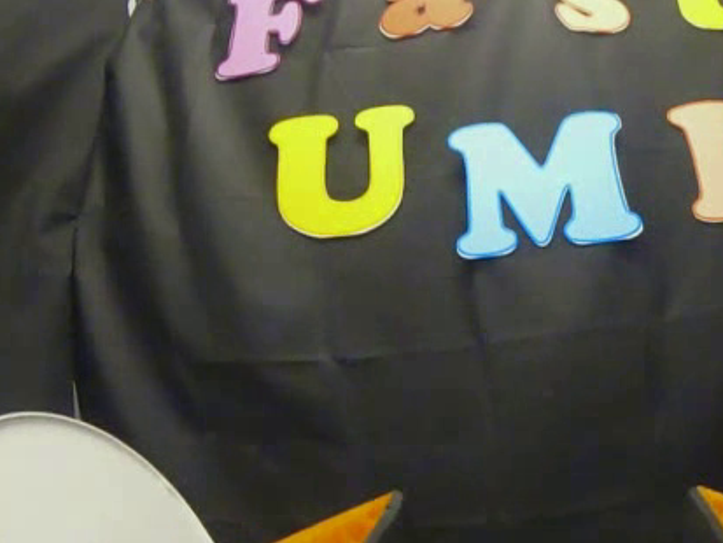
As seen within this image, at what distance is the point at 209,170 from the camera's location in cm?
124.1

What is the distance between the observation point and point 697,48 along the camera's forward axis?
1046 millimetres

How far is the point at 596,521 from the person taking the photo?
917mm

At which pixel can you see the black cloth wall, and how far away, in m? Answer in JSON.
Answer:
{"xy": [543, 393], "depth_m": 0.986}

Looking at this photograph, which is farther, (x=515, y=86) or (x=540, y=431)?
(x=515, y=86)

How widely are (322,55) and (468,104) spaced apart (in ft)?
1.323

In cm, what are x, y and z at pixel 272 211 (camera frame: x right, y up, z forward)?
(-19.5, 14.2, 121.4)

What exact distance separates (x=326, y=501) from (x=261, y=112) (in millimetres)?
959

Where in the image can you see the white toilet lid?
(62,515)

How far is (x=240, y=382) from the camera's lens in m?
1.139

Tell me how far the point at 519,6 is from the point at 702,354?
995mm

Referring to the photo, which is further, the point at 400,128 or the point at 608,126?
the point at 400,128

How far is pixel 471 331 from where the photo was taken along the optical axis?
1.045 m

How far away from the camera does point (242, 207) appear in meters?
1.219

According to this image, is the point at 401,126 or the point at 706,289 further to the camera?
the point at 401,126

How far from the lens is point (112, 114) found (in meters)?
1.321

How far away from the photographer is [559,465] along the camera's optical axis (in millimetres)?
953

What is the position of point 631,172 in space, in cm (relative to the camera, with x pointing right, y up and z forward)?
(52.3, 22.8, 102.5)

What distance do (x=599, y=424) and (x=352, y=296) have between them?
0.543m
